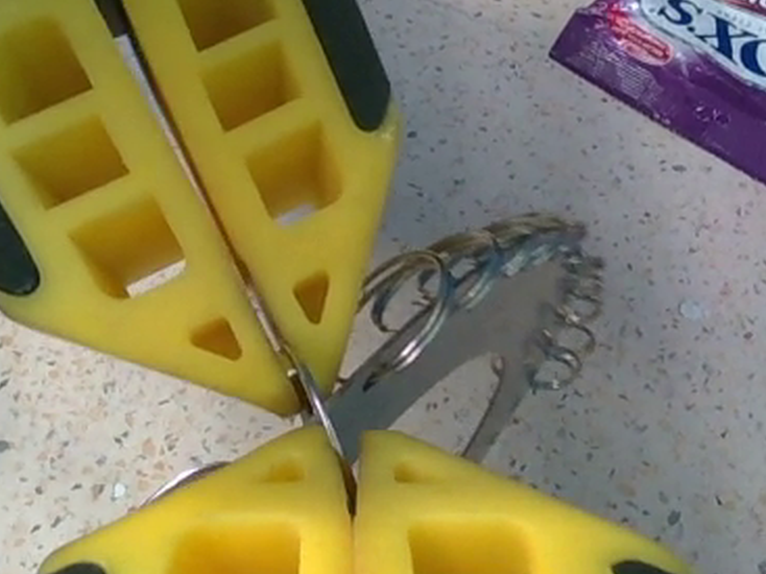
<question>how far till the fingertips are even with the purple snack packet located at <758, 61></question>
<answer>about 25cm</answer>
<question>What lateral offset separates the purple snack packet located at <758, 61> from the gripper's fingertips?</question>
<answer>right: 16cm</answer>
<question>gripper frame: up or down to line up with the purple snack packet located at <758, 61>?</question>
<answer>down</answer>
